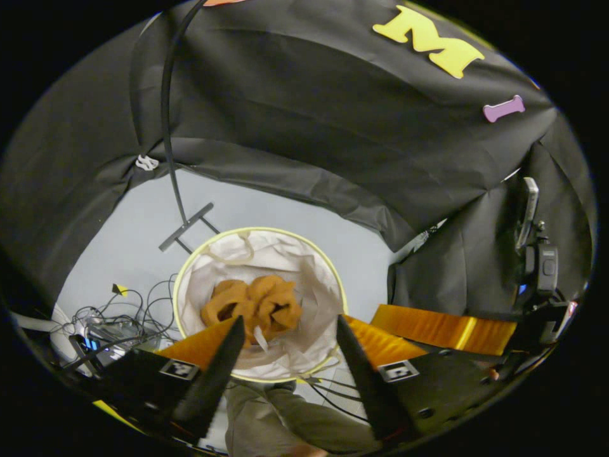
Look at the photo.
Q1. the surface at (x=325, y=135) further from lens than the light grey floor near (x=271, y=209)
A: Yes
B: No
A1. B

Q2. What depth would a depth sensor at the camera report for the surface at (x=417, y=192)?
A: 164.7 cm
B: 115.7 cm
C: 81.3 cm
A2. C

Q3. Would you say the surface at (x=272, y=365) or the surface at (x=283, y=79) is farther from the camera?
A: the surface at (x=272, y=365)
B: the surface at (x=283, y=79)
A3. B

